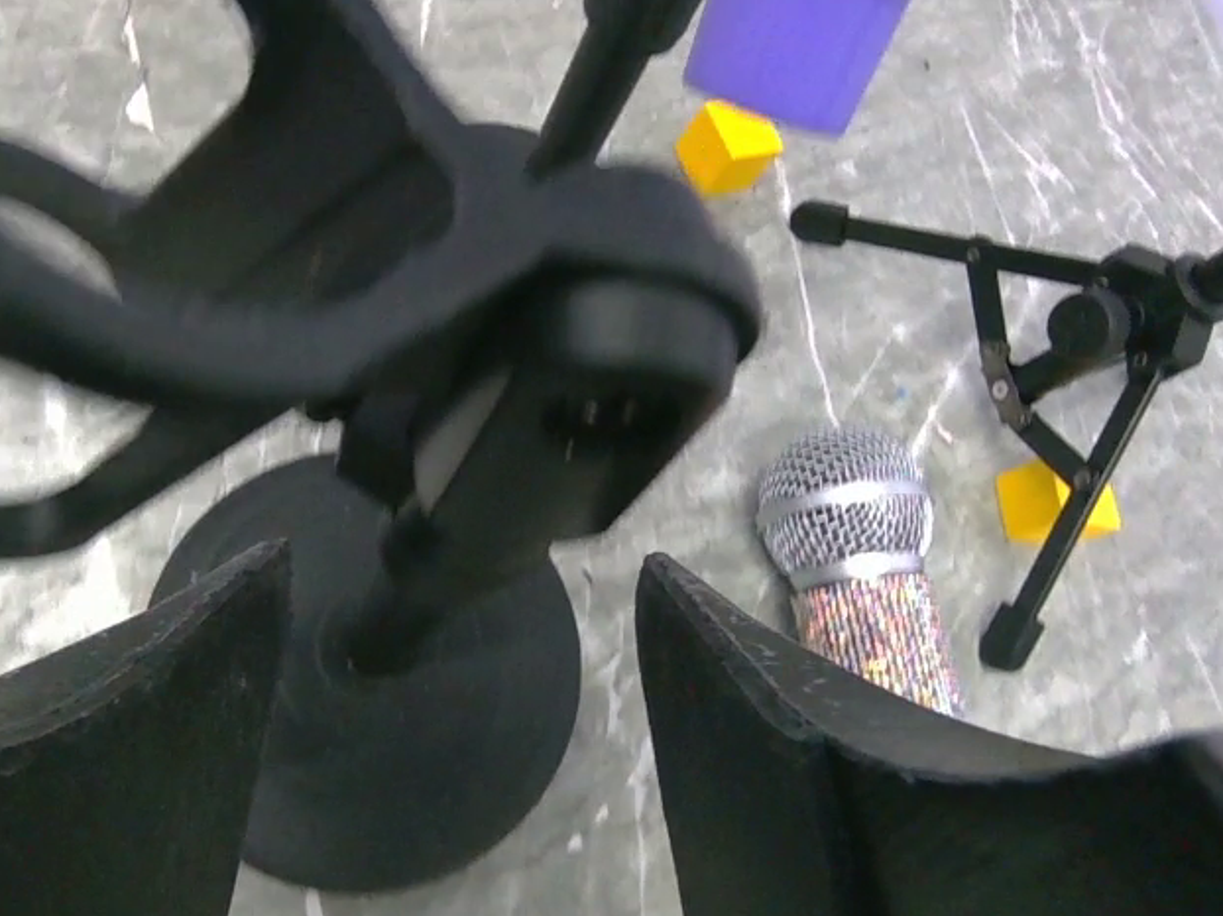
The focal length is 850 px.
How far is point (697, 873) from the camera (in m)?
0.105
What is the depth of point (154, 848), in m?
0.091
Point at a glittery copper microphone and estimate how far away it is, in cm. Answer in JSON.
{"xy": [844, 519], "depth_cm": 23.8}
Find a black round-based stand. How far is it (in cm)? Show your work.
Position in the image: (415, 753)
Edge pixels: (312, 458), (455, 870)
Size in the image = sqrt((455 - 312)**2 + (870 - 458)**2) = 436 px
Real size ~ 11.2 cm
Depth = focal length * real size / size in the image = 850 * 11.2 / 436 = 21.8 cm
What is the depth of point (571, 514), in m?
0.083
